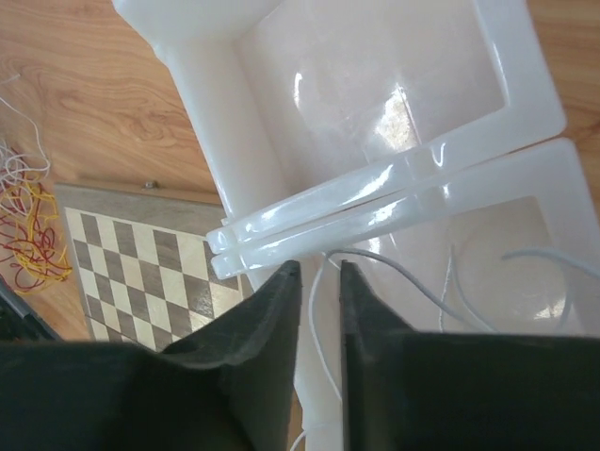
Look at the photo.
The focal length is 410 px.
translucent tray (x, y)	[529, 84]
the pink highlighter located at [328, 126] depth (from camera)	not in the image
